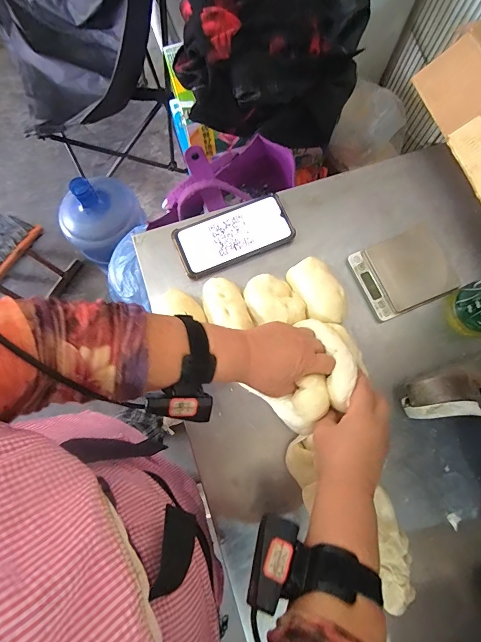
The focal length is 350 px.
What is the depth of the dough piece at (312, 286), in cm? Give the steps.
Edge pixels: (301, 260), (340, 324)
Actual span across the view ≈ 10.2 cm
Span in the image = √((340 - 301)² + (324 - 260)²) = 75 px
Distance = focal length · actual span / span in the image = 350 · 10.2 / 75 = 47.6 cm
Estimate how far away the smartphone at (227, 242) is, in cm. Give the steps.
Edge pixels: (180, 256), (286, 214)
Actual span across the view ≈ 16.7 cm
Span in the image = √((286 - 180)² + (256 - 214)²) = 114 px
Distance = focal length · actual span / span in the image = 350 · 16.7 / 114 = 51.3 cm
